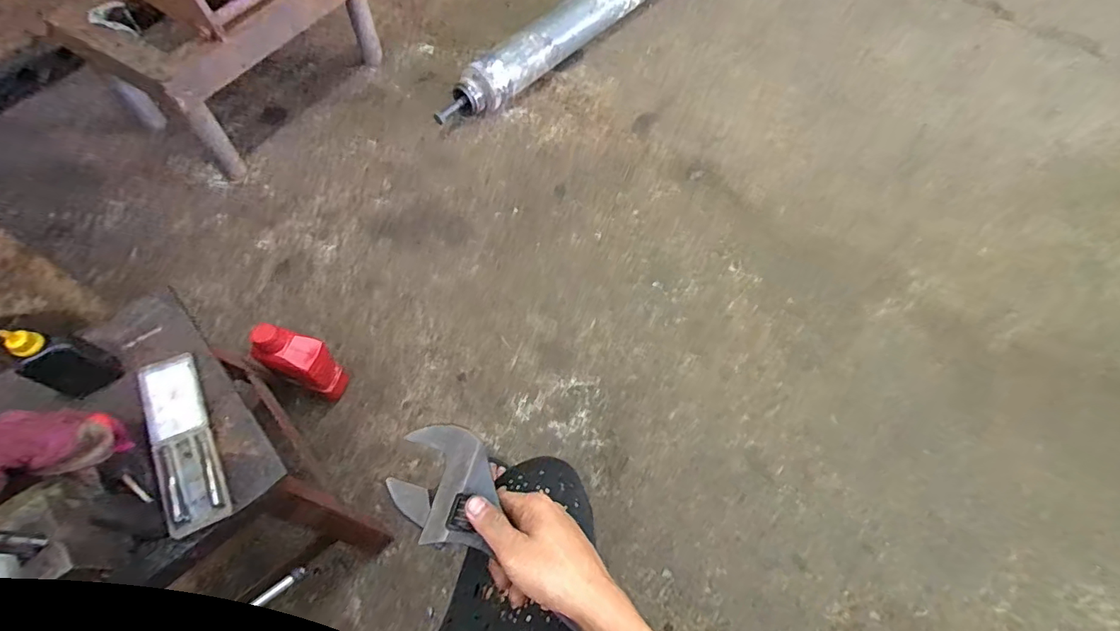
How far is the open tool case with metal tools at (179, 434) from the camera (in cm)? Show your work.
Edges: (163, 360), (204, 528)
Actual size ≈ 20.6 cm
Size in pixels = √((204 - 163)² + (528 - 360)²) = 173 px
Focal length ≈ 500 px
Distance = focal length · actual size / size in pixels = 500 · 20.6 / 173 = 59.5 cm
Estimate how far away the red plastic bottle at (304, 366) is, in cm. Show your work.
Edges: (250, 330), (348, 382)
Actual size ≈ 21.2 cm
Size in pixels = √((348 - 250)² + (382 - 330)²) = 111 px
Distance = focal length · actual size / size in pixels = 500 · 21.2 / 111 = 95.5 cm
